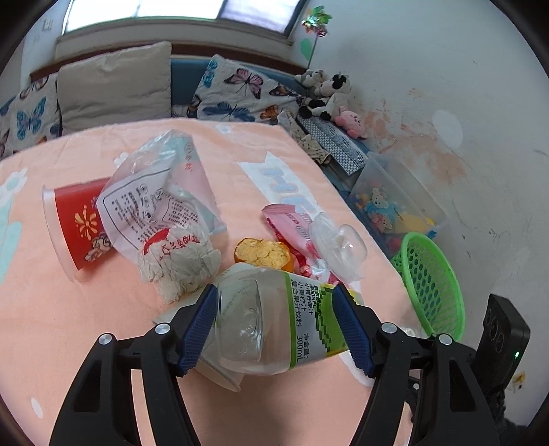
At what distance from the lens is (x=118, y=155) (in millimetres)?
248

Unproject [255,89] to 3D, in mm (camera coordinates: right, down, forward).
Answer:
(-92, -741, 899)

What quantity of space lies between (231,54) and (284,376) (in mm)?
1557

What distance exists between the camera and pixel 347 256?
0.747 ft

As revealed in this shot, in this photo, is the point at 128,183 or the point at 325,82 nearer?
the point at 128,183

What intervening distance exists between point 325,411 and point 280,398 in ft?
0.163

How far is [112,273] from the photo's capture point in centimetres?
15.6

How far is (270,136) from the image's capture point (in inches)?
16.50

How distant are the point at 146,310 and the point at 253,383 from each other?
0.112 meters

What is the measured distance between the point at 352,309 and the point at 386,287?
0.221m

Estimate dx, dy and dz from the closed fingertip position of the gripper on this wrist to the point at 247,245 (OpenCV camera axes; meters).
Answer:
(-0.026, -0.022, 0.085)

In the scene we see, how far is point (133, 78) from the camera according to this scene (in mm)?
568

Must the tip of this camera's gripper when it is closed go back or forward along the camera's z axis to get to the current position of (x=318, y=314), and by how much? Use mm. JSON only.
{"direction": "back", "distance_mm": 21}

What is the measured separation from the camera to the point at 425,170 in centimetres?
81.5

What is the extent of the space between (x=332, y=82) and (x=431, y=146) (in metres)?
0.674

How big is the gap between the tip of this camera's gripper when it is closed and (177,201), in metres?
0.102

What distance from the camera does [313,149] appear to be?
101.9cm

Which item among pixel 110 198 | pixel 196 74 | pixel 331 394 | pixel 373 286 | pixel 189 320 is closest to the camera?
pixel 189 320

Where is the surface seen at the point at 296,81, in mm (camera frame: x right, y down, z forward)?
(146, -960, 1076)

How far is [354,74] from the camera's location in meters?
0.990

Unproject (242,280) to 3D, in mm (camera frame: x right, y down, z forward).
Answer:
(-18, 26, 115)

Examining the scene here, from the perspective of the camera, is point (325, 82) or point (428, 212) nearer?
point (428, 212)

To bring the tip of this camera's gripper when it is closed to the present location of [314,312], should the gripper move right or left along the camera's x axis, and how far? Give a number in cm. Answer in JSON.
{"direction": "right", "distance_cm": 2.2}

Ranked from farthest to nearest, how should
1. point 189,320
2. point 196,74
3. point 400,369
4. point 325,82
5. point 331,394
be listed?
1. point 325,82
2. point 196,74
3. point 331,394
4. point 189,320
5. point 400,369

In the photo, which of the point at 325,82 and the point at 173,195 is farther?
the point at 325,82

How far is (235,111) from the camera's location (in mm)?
908

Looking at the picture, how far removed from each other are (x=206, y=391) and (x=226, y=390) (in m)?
0.017
